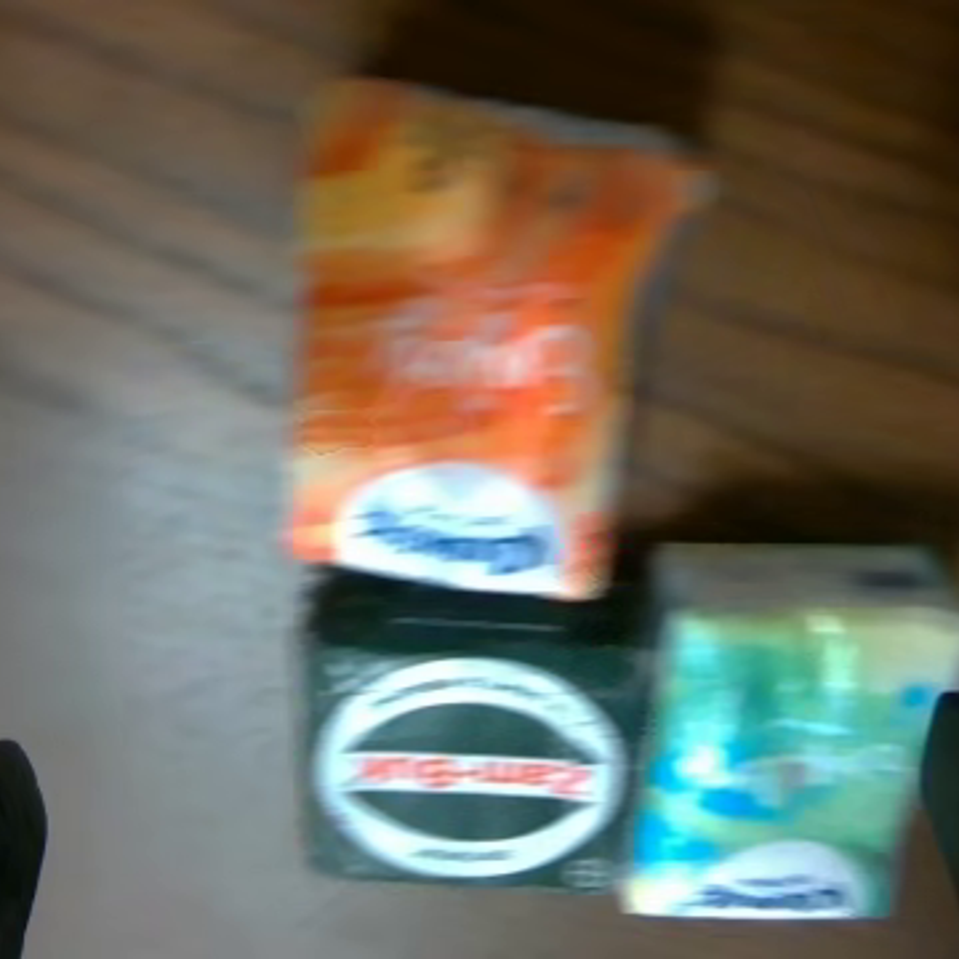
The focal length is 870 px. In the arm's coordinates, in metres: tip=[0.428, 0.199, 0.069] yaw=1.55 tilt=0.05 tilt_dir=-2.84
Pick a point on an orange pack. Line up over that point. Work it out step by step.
Orange pack: at (496, 211)
Spot straight below the gripper: (461, 582)
Gap right in the image ≈ 0.005 m
Gap up in the image ≈ 0.058 m
Image right, in the arm's axes = (cos(yaw), sin(yaw)) = (cos(1.55), sin(1.55)) = (0.021, 1.000)
Image up, in the arm's axes = (-sin(yaw), cos(yaw)) = (-1.000, 0.021)
Move = gap right · image right + gap up · image up = 0.005 · (0.021, 1.000) + 0.058 · (-1.000, 0.021) = (-0.058, 0.006) m
Target = tip + move = (0.428, 0.199) + (-0.058, 0.006) = (0.370, 0.205) m
Length of the move = √((-0.058)² + 0.006²) = 0.058 m
Lined up already (within 0.02 m)? 0.058 ≥ 0.02, so no
